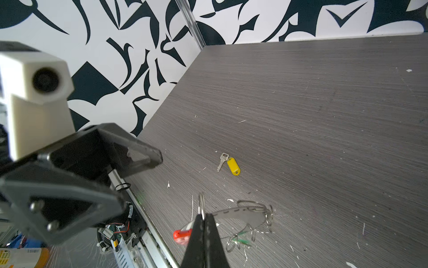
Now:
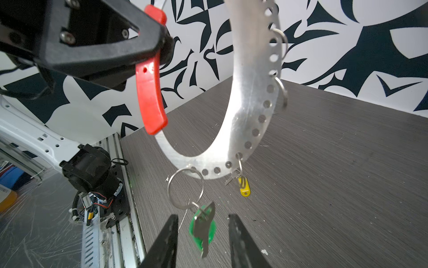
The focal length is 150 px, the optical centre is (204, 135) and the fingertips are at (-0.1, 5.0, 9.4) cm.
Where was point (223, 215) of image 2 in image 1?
[222, 198]
